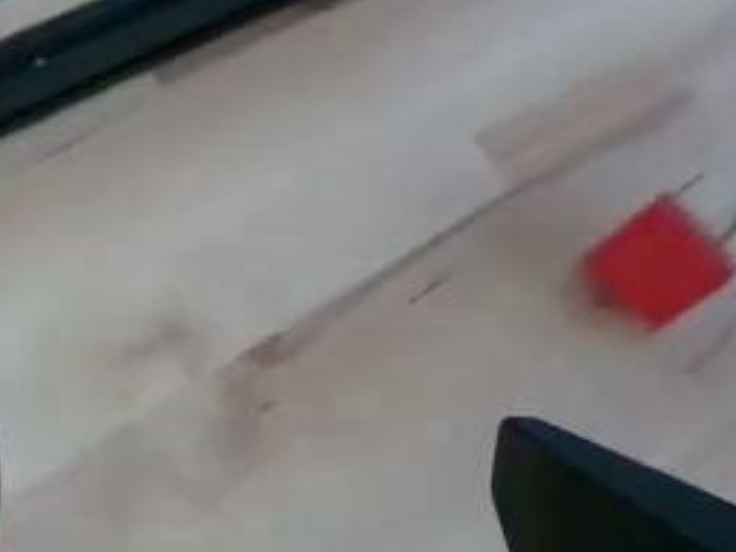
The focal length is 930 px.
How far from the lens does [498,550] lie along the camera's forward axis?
276mm

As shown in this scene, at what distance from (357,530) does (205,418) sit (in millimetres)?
53

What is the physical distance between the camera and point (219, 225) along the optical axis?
286mm

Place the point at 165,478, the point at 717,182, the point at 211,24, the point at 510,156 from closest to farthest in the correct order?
the point at 165,478 → the point at 211,24 → the point at 510,156 → the point at 717,182

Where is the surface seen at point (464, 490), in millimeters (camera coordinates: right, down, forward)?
(26, 62, 280)

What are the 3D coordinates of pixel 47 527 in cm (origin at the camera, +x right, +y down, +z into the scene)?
(-8.3, 6.6, 23.2)

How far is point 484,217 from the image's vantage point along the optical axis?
1.053 feet

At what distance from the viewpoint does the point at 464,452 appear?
0.285 m

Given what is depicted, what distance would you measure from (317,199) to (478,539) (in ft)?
0.370

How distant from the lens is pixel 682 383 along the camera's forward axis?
32.1 cm

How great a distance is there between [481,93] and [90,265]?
0.153 meters

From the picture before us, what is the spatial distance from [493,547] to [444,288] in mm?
79

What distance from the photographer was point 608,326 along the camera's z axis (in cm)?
32.0

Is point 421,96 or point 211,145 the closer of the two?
point 211,145

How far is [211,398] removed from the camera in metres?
0.263

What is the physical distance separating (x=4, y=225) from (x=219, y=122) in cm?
7.9

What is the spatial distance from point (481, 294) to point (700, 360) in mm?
75

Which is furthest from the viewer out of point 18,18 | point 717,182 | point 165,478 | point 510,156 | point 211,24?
point 717,182

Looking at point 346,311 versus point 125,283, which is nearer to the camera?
point 125,283

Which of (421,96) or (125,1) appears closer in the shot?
(125,1)

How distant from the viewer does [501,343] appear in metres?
0.304

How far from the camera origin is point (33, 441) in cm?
23.9

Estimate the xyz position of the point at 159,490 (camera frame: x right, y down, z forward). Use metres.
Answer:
(-0.056, 0.058, 0.247)
